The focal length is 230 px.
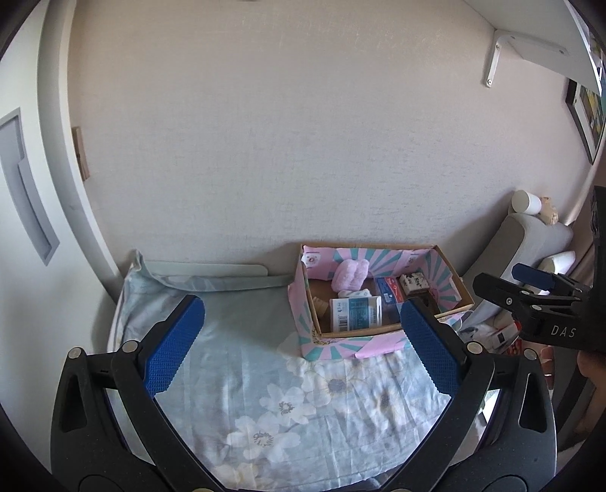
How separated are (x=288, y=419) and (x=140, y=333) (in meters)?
0.29

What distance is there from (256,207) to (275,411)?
328 millimetres

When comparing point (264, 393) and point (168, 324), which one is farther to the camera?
point (264, 393)

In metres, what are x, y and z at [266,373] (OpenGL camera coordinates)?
(-0.056, -0.209, -0.344)

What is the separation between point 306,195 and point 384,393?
1.205 feet

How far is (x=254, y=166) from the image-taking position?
0.32 m

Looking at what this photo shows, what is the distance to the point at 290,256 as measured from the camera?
0.44 metres

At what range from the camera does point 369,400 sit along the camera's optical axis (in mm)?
321

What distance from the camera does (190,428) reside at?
0.780ft

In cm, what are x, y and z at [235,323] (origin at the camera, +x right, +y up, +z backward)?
(-12.2, -14.3, -41.1)

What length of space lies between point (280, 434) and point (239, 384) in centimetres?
10.4

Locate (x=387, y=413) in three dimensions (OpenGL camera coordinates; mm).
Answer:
(148, -282, -301)

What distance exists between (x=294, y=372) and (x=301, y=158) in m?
0.34

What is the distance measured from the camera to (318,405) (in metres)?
0.31

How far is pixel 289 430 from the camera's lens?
27.0 centimetres

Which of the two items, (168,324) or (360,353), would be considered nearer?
(168,324)

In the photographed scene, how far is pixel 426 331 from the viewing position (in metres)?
0.08

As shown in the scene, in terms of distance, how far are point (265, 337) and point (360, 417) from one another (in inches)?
8.82

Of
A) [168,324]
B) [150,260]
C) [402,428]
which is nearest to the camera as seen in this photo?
[168,324]

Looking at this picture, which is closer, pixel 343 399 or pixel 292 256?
pixel 343 399

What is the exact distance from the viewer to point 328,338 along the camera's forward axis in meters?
0.30

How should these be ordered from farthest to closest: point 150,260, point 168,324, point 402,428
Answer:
point 150,260
point 402,428
point 168,324

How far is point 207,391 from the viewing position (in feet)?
0.97
